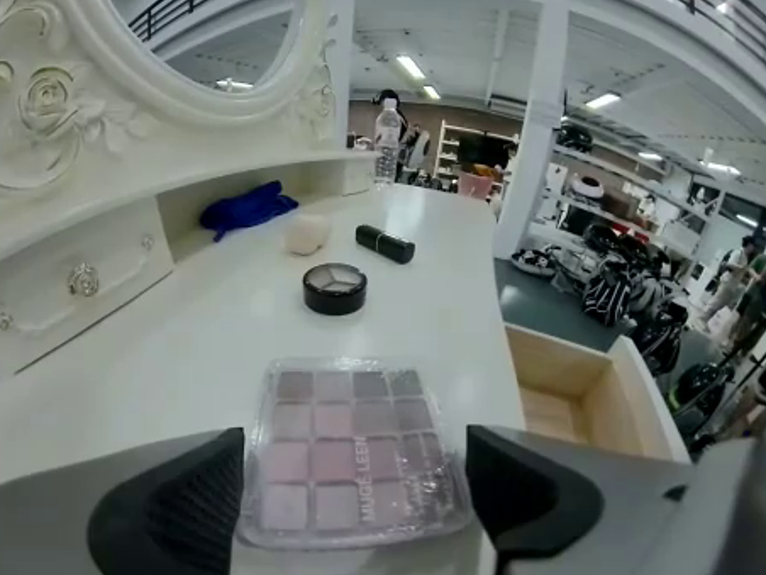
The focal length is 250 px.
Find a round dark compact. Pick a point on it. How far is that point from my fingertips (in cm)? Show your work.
Where the fingertips would meet: pixel (373, 422), depth: about 11.0 cm
Round dark compact: pixel (334, 289), depth: about 18.2 cm
Forward = object depth - fingertip depth = 18.2 - 11.0 = 7.2 cm
Right of the fingertips: about -2.3 cm
Down from the fingertips: about -6.4 cm
Total distance = sqrt(forward^2 + right^2 + down^2) = sqrt(7.2^2 + (-2.3)^2 + (-6.4)^2) = 9.9 cm
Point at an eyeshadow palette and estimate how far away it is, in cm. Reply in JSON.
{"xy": [349, 463], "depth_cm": 9.2}
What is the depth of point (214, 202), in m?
0.332
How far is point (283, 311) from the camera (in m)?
0.186
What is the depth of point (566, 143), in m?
1.682
